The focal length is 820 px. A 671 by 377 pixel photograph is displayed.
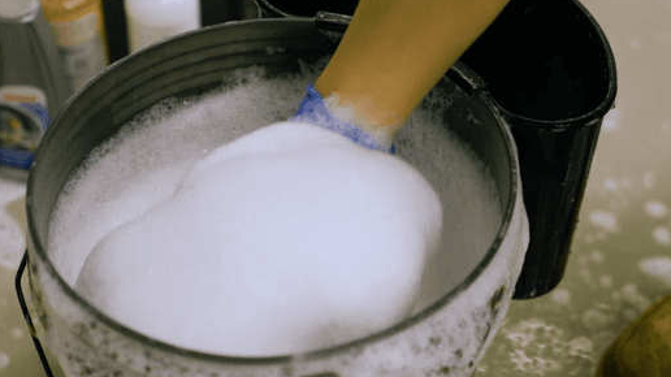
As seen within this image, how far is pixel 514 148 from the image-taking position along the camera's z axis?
46 cm

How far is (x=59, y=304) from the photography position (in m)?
0.40

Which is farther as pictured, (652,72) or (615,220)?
(652,72)

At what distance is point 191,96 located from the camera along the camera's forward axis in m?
0.58

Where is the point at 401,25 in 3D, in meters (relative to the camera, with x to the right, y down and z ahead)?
(0.04, -0.10, 0.51)

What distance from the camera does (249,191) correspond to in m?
0.47

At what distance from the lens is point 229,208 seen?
47 centimetres

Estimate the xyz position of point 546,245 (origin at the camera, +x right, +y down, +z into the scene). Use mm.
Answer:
(183, 49, 709)

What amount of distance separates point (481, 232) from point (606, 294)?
1.13 ft

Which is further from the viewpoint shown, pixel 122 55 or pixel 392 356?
pixel 122 55

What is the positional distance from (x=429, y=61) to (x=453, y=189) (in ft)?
0.29

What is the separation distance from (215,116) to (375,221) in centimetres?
18

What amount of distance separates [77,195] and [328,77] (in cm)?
18

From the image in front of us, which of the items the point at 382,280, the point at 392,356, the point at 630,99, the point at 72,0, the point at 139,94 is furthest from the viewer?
the point at 630,99

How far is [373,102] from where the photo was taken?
537 mm

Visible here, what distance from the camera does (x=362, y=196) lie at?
48 centimetres

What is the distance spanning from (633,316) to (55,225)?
535mm

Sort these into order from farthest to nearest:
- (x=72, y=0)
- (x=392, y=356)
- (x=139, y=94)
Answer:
1. (x=72, y=0)
2. (x=139, y=94)
3. (x=392, y=356)

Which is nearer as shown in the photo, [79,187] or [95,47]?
[79,187]

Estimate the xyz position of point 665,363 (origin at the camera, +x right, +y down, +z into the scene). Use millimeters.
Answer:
(267, 142, 666)

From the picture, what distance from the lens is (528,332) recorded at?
758mm

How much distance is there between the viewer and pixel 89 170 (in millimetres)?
531

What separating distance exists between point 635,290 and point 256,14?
0.50 metres
